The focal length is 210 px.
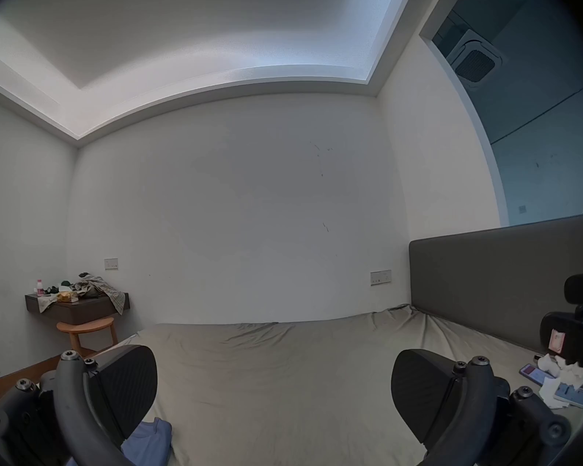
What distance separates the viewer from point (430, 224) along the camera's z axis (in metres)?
1.24

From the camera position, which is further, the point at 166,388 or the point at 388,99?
the point at 388,99

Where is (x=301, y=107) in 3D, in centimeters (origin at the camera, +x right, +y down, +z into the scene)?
(9.7, -108.4, 159.8)

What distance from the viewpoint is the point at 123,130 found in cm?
149.7

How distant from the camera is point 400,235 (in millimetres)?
1505

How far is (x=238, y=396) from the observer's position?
551mm

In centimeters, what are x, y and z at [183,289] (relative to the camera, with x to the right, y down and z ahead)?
(-80.6, 41.9, 137.3)

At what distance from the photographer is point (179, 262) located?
139.4 cm

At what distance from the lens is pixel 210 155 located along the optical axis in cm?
150.1

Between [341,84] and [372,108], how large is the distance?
360mm

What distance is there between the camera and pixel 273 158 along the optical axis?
59.95 inches

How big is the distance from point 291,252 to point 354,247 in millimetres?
461

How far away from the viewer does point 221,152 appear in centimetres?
150.7

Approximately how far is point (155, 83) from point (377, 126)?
2150 millimetres

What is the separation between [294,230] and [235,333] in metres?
0.81

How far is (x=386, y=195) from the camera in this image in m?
1.54

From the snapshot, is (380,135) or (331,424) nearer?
(331,424)

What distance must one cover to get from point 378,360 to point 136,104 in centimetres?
278.1

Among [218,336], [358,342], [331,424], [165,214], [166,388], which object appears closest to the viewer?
[331,424]

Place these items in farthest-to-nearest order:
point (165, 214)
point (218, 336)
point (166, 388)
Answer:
1. point (165, 214)
2. point (218, 336)
3. point (166, 388)

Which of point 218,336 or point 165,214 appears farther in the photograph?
point 165,214

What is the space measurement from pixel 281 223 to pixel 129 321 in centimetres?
154.6

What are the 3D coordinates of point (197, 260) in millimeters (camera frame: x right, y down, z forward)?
(-684, 199, 1404)
